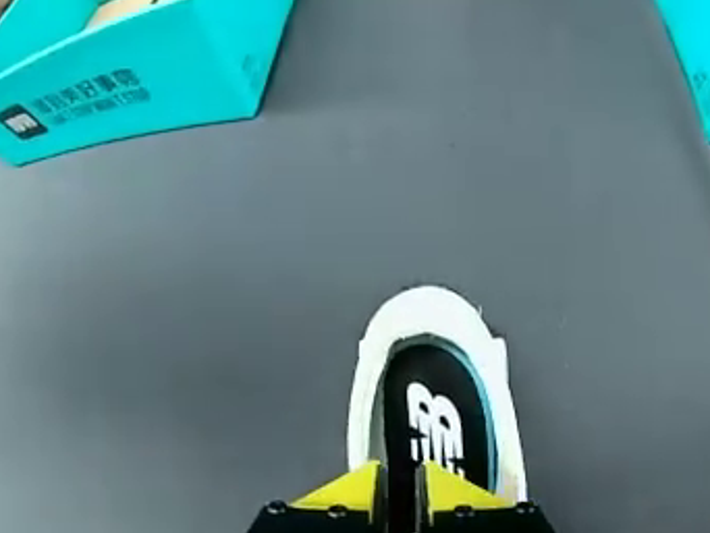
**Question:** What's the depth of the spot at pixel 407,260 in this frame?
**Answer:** 293 mm

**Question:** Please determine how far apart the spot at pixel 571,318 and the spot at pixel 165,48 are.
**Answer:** 346 mm

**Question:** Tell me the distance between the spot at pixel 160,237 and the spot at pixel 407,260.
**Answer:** 203 mm

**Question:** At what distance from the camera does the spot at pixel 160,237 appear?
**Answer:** 337 mm

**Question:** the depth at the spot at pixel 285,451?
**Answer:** 266 mm

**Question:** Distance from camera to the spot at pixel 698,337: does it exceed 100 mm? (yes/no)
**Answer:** Yes

